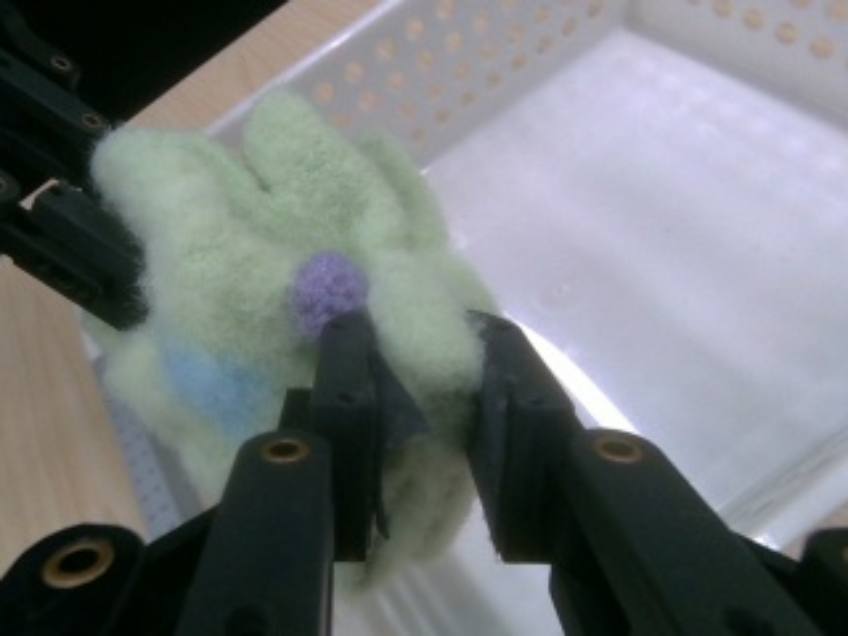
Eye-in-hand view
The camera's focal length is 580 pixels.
**Question:** If the green plush toy is the target, which direction of camera turn would correct the aim, right or left?
[a] right
[b] left
**Answer:** b

**Question:** Cutting the print down the middle and keeping only the right piece, would you still have most of the green plush toy?
[a] no
[b] yes
**Answer:** a

